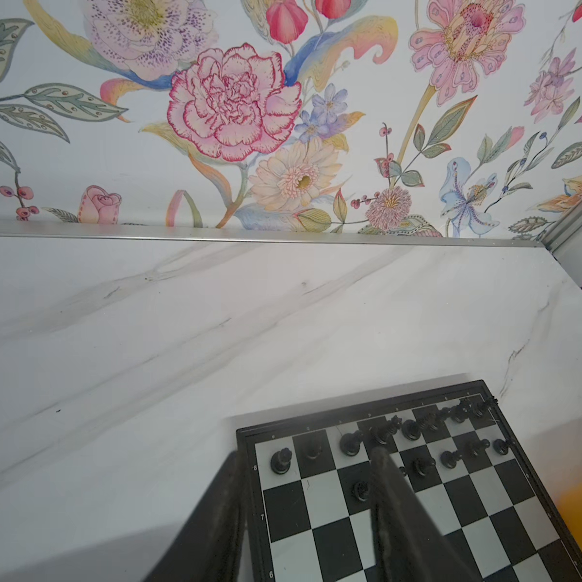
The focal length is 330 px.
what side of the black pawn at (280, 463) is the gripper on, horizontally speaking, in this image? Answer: right
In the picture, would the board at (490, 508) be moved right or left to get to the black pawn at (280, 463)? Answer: left
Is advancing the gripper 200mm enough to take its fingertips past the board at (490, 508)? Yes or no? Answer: yes
